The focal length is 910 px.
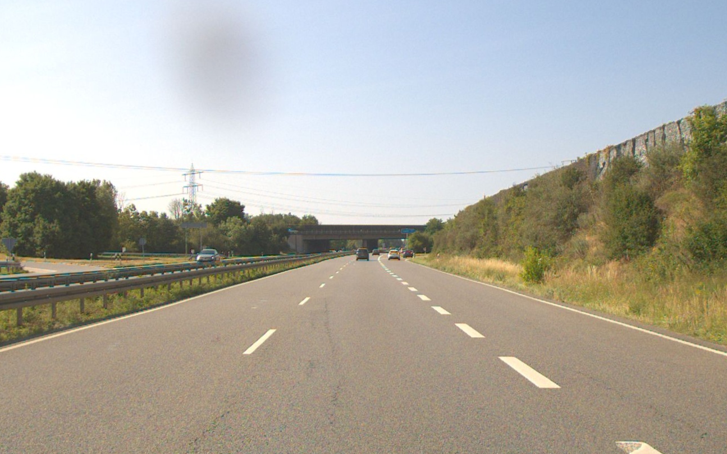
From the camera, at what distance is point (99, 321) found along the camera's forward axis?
20.3 meters

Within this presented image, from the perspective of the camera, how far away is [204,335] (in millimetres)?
16593

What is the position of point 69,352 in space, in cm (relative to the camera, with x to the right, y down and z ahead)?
(-448, 183, 1389)

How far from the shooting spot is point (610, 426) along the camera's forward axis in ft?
26.0

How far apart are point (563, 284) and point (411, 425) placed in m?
22.6

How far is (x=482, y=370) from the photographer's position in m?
11.8

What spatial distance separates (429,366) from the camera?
12.1 meters

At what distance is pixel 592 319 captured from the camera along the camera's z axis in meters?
20.7

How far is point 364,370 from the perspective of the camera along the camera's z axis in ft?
38.3

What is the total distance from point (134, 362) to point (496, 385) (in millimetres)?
5193

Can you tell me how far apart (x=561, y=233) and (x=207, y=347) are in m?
37.3

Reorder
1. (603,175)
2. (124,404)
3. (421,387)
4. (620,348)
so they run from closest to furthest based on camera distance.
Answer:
1. (124,404)
2. (421,387)
3. (620,348)
4. (603,175)

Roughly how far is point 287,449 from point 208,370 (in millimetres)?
4927

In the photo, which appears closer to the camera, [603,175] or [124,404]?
[124,404]

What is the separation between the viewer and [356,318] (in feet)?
67.9

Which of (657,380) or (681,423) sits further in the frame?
(657,380)

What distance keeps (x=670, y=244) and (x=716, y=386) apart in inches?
864

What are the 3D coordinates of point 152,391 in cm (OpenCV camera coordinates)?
(-231, 172, 994)

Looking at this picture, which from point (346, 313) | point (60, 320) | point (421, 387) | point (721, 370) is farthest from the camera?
point (346, 313)

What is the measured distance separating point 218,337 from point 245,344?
128 centimetres

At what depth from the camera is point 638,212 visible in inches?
1391

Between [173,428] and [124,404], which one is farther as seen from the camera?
[124,404]

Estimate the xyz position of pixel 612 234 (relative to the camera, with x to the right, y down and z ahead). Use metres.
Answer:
(10.05, 0.31, 36.43)
